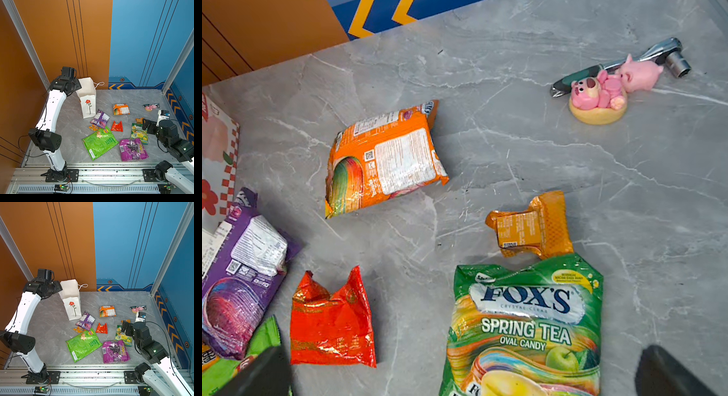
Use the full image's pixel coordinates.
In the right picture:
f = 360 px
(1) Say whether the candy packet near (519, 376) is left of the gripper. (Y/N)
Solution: N
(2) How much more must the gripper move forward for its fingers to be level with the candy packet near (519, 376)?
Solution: Approx. 0.109 metres
